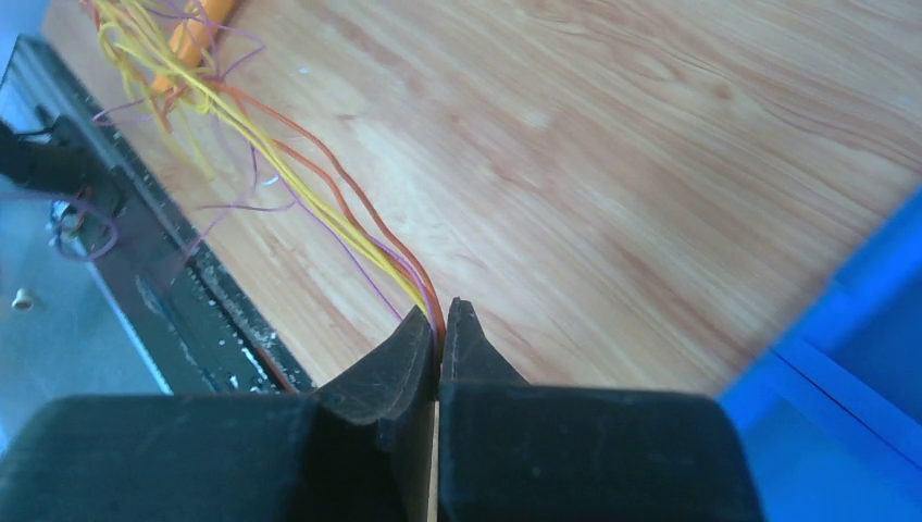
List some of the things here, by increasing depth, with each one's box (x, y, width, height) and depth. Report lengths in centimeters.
- blue plastic bin: [721, 192, 201, 329], 17.9 cm
- orange cylinder: [153, 0, 82, 94], 48.9 cm

